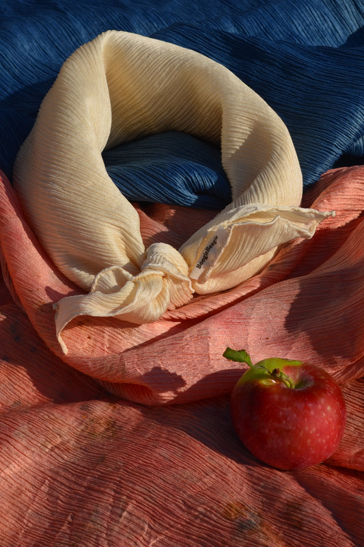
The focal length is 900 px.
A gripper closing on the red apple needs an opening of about 0.068 m.
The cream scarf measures 0.201 m across.
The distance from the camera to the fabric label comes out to 0.626 m.
